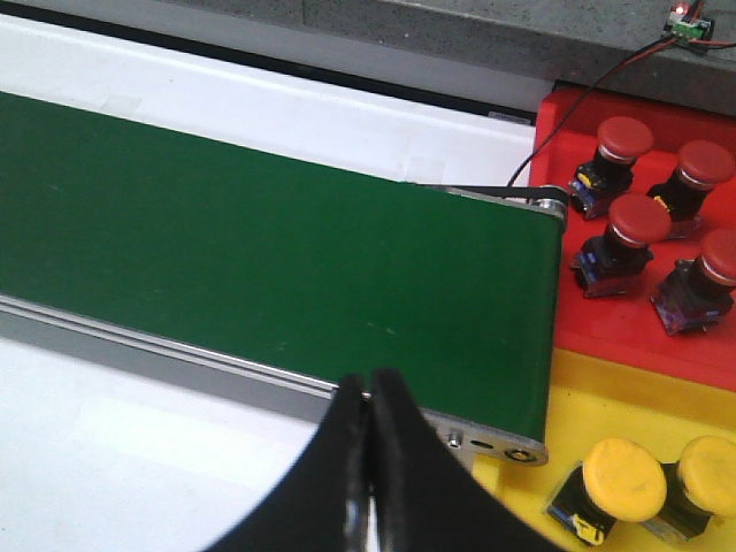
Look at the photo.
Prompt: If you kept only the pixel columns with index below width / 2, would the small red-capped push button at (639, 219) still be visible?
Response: no

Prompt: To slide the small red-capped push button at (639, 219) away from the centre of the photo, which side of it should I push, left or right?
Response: left

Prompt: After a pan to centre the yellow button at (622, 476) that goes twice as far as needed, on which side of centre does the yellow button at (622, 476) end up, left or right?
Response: left

